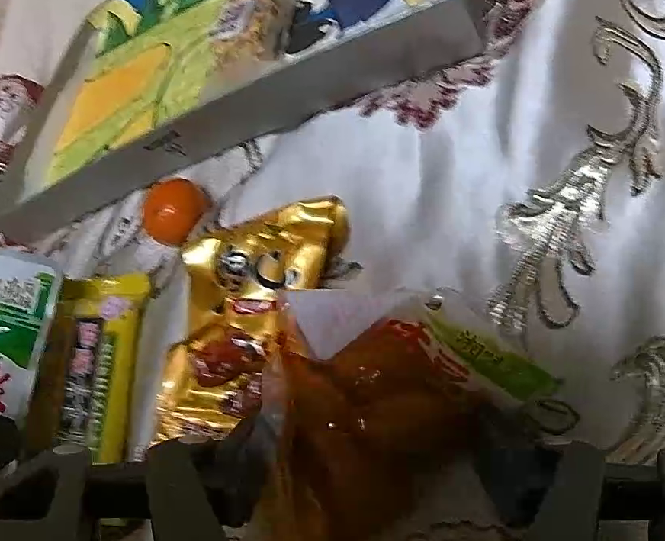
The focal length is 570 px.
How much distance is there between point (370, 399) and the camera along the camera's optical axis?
0.134 m

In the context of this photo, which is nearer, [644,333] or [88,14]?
[644,333]

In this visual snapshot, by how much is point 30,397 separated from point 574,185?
0.214 metres

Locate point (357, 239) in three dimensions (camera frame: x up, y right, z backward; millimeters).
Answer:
(11, 9, -201)

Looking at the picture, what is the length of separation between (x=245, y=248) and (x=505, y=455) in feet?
0.437

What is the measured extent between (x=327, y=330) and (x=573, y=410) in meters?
0.071

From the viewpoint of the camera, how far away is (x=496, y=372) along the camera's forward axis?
0.427ft

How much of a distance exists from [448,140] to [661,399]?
0.386ft

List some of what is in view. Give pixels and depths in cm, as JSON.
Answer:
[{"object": "orange snack bag", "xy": [360, 417], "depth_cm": 13.1}, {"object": "gold packet", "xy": [247, 327], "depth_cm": 19.7}]

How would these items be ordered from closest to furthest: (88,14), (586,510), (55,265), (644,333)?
(586,510)
(644,333)
(55,265)
(88,14)

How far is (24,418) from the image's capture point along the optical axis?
7.62 inches

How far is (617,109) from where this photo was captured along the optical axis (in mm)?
184

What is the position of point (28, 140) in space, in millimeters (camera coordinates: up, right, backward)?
(105, -249, -410)

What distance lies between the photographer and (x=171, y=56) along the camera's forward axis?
1.299ft

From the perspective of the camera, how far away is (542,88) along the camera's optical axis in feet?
0.633

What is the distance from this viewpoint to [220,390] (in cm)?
19.7

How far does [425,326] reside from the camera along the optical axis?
0.445 ft

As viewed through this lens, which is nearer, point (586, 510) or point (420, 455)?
point (586, 510)
